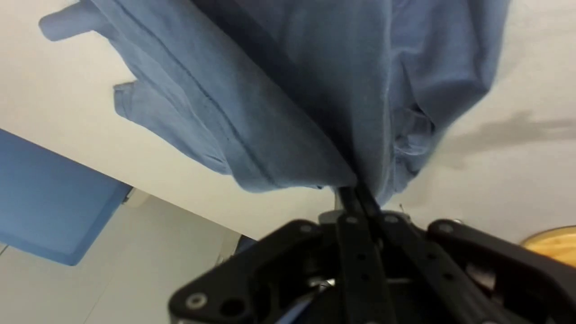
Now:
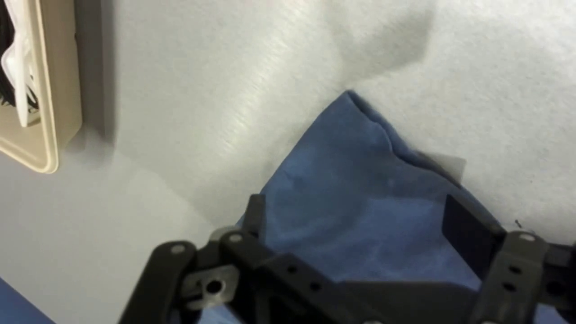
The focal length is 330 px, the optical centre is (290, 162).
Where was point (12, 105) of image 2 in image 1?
out of view
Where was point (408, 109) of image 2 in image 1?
out of view
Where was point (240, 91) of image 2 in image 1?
out of view
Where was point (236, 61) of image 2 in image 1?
out of view
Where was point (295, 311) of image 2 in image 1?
on the gripper
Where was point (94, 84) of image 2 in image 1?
out of view
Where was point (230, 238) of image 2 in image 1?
on the gripper
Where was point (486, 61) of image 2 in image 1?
out of view
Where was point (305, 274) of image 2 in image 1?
on the gripper
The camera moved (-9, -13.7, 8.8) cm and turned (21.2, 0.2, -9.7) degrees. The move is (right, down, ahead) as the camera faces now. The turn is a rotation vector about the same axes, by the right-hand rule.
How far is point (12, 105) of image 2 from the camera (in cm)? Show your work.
In image 1: out of view, so can't triangulate
Estimated depth ≈ 32.9 cm
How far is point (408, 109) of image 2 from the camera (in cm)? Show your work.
In image 1: out of view, so can't triangulate
Estimated depth ≈ 19.4 cm
